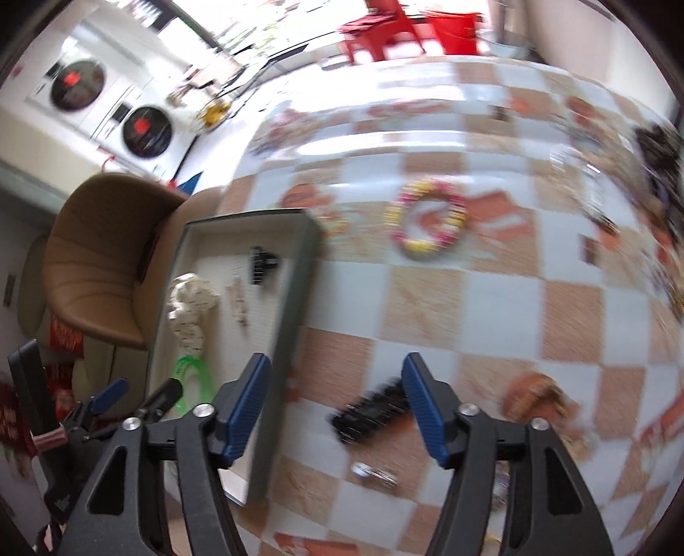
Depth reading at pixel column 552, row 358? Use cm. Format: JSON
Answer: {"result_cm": 14.3}
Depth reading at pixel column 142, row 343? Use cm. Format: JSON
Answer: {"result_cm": 59.8}
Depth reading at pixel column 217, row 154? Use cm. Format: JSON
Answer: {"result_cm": 155.8}
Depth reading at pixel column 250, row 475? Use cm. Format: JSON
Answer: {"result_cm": 18.2}
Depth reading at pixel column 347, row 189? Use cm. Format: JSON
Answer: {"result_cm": 26.0}
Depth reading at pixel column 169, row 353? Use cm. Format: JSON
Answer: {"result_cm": 30.9}
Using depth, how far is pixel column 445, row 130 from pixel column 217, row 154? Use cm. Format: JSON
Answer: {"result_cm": 183.1}
